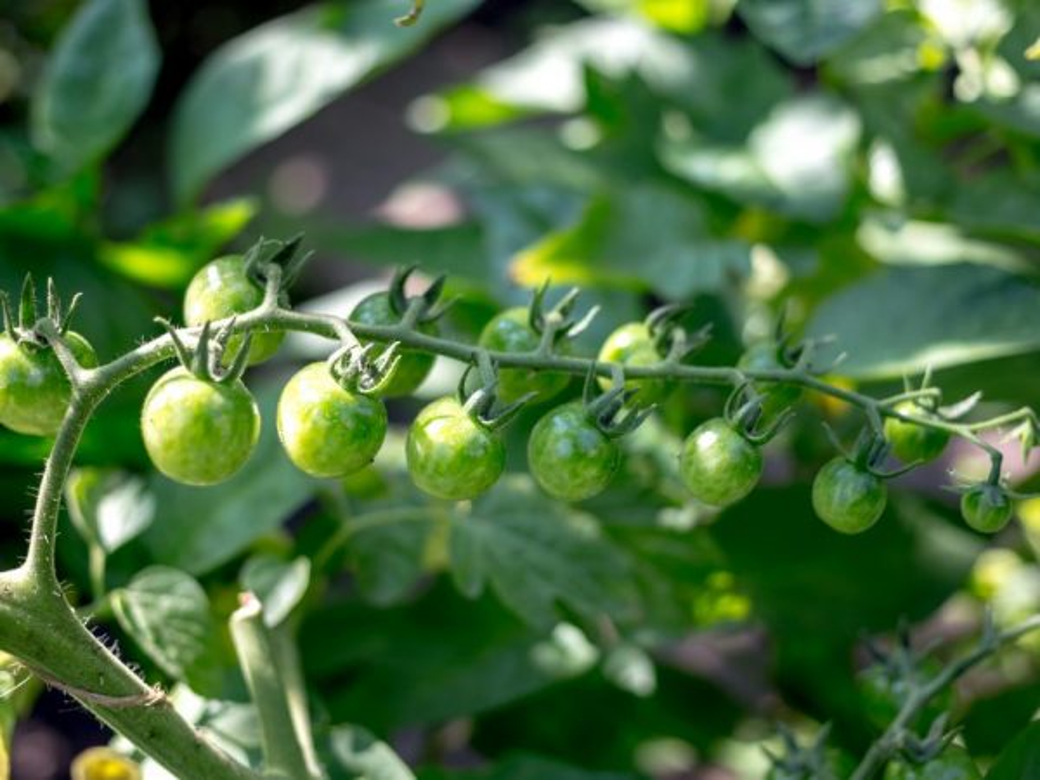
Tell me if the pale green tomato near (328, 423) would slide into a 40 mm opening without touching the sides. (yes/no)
Yes
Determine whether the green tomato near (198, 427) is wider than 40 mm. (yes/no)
No
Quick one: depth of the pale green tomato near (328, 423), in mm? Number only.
396
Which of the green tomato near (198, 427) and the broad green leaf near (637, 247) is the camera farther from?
broad green leaf
